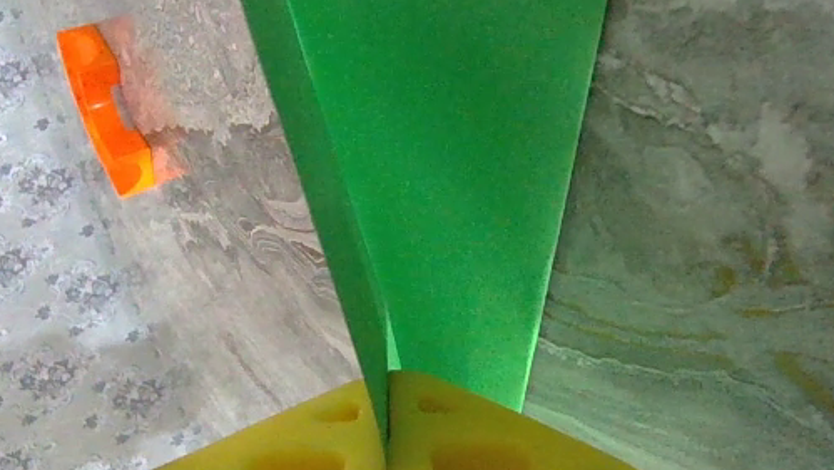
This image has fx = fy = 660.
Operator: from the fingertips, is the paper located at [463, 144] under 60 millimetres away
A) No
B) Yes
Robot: B) Yes
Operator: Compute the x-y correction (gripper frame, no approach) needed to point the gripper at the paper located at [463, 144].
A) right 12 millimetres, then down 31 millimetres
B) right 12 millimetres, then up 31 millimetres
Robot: B) right 12 millimetres, then up 31 millimetres
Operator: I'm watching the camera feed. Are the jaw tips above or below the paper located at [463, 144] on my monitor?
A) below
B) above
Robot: A) below
